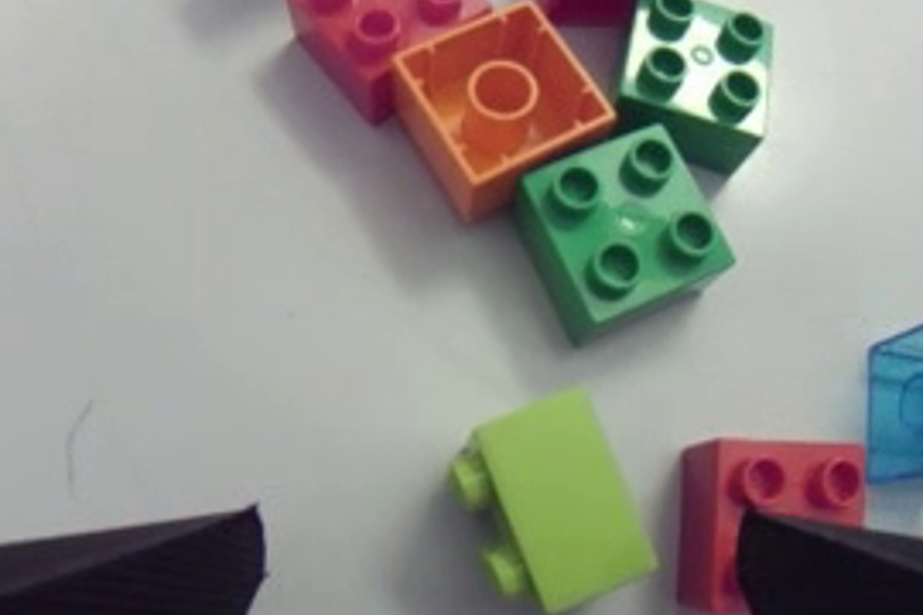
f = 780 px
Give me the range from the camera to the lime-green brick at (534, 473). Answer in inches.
5in

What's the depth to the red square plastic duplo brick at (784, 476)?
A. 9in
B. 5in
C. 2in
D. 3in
B. 5in

